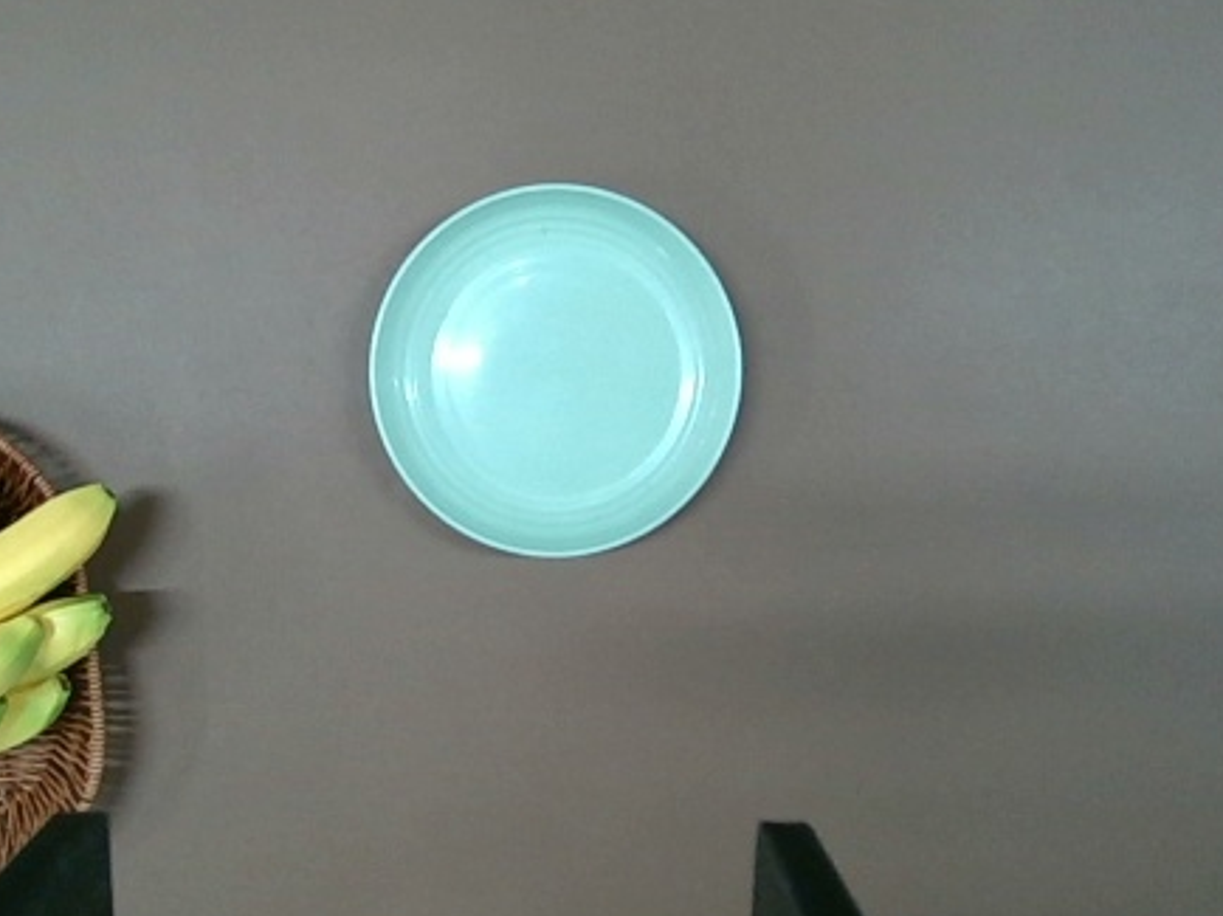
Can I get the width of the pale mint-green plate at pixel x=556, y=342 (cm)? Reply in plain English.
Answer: The pale mint-green plate at pixel x=556, y=342 has a width of 20 centimetres.
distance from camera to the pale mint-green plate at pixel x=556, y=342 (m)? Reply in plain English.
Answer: From the lens, the pale mint-green plate at pixel x=556, y=342 is about 0.60 metres away.
